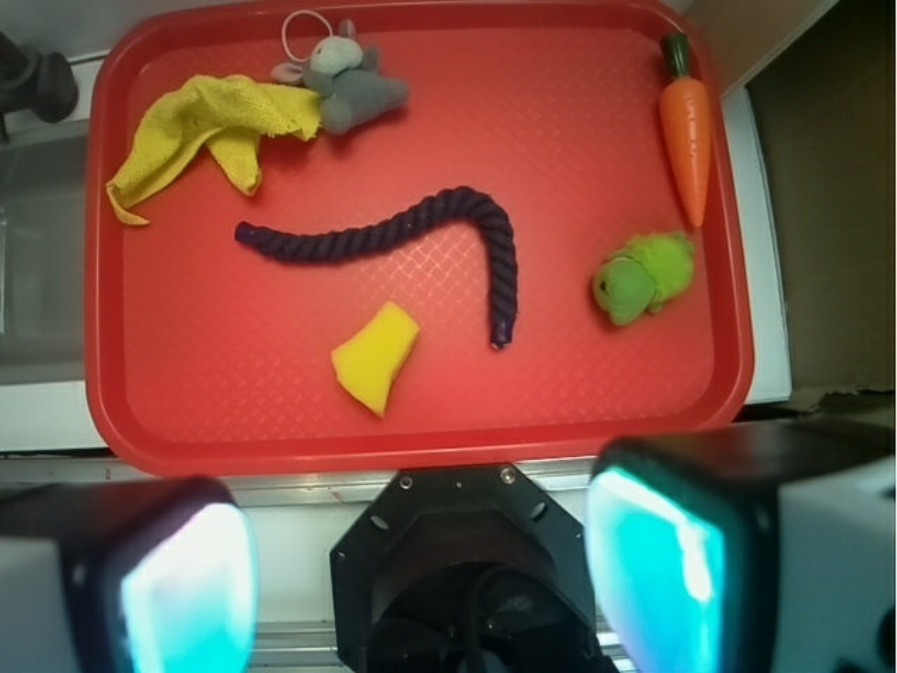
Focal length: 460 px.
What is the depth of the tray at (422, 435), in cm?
28.2
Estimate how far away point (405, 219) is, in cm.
27.9
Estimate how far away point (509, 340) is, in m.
0.278
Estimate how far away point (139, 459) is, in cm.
26.3
